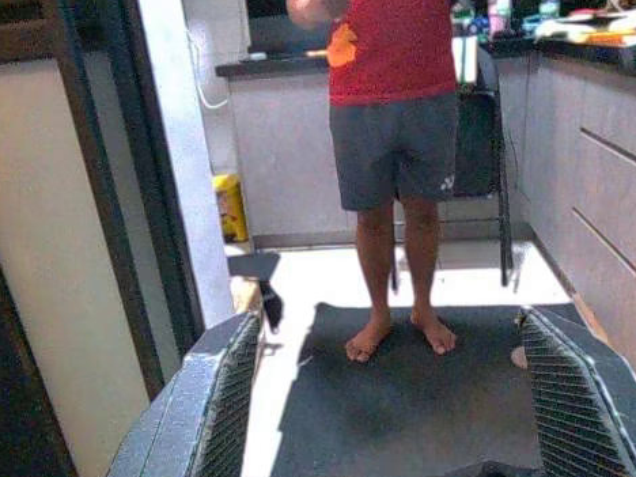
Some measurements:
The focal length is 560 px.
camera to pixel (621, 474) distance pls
Approx. 70 mm.
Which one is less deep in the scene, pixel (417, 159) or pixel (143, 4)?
Pixel (143, 4).
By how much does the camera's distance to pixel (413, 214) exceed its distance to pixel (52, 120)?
Approx. 662 mm.
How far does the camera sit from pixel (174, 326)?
Approx. 1035 mm.
